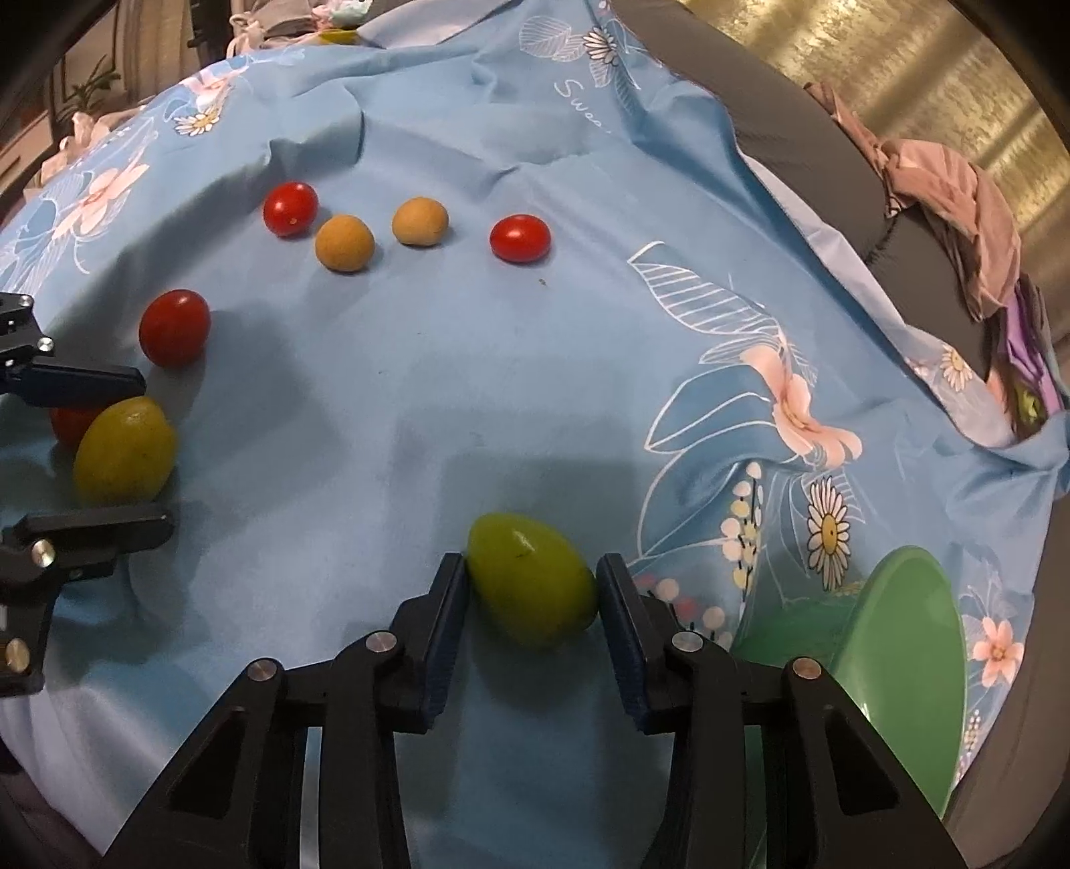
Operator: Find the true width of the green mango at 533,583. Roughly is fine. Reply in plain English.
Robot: The true width of the green mango at 533,583 is 0.03 m.
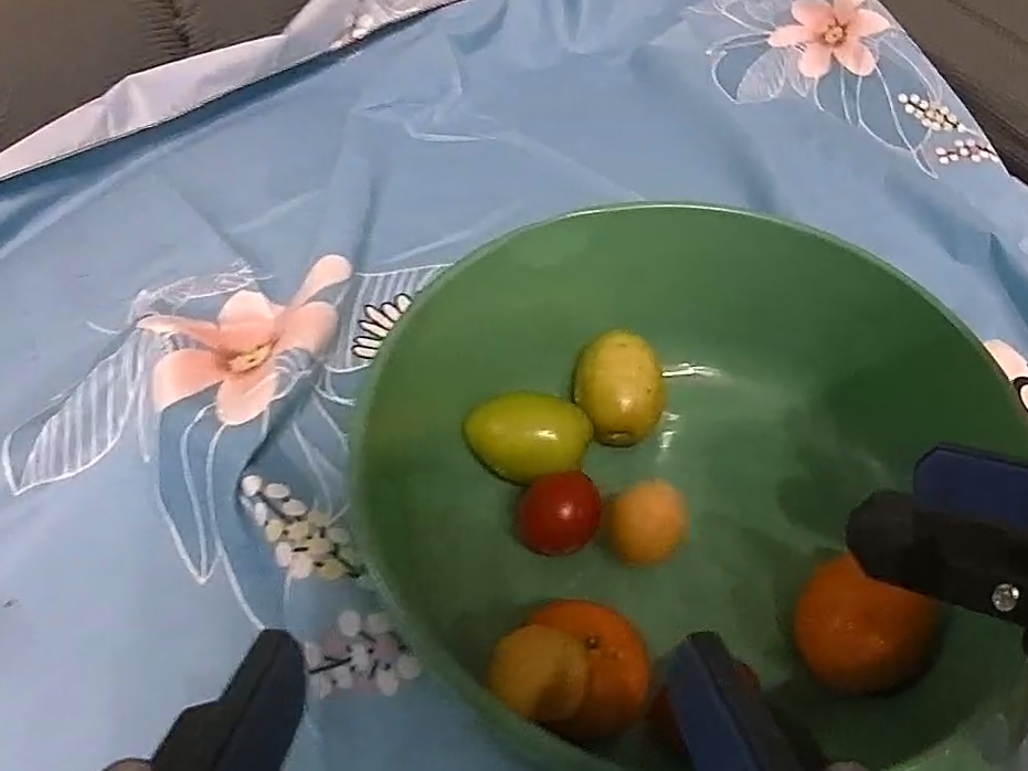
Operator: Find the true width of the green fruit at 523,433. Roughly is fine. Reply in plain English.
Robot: The true width of the green fruit at 523,433 is 0.04 m.
